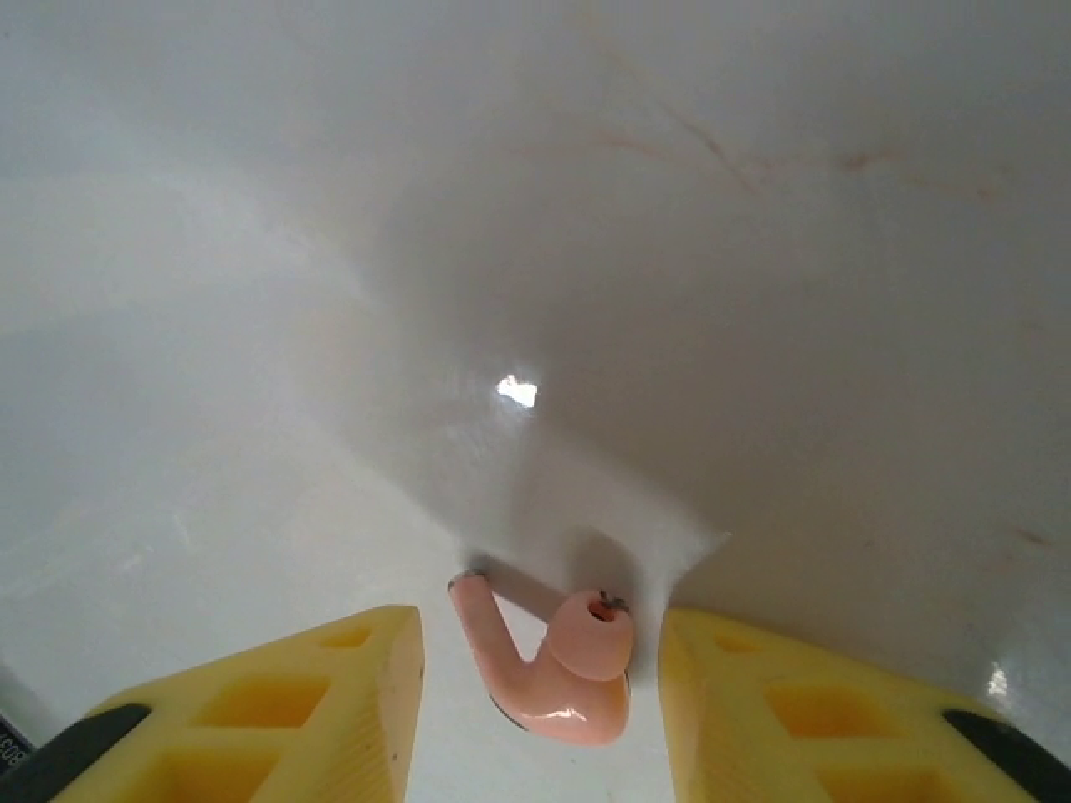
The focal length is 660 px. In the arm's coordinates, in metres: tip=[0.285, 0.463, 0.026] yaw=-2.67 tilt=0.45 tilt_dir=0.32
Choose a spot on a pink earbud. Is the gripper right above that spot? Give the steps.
Pink earbud: pixel (566, 695)
Spot straight below the gripper: (541, 637)
Gap right in the picture ≈ 0.006 m
Gap up in the picture ≈ -0.003 m
Picture right, in the arm's axes = (cos(yaw), sin(yaw)) = (cos(-2.67), sin(-2.67)) = (-0.891, -0.454)
Picture up, in the arm's axes = (-sin(yaw), cos(yaw)) = (0.454, -0.891)
Move = gap right × picture right + gap up × picture up = 0.006 × (-0.891, -0.454) + (-0.003) × (0.454, -0.891) = (-0.007, 0.000) m
Goal = tip + move = (0.285, 0.463) + (-0.007, 0.000) = (0.278, 0.463) m
Length of the move = √((-0.007)² + 0.000²) = 0.007 m
Lined up (within 0.02 m)? 0.007 < 0.02, so yes
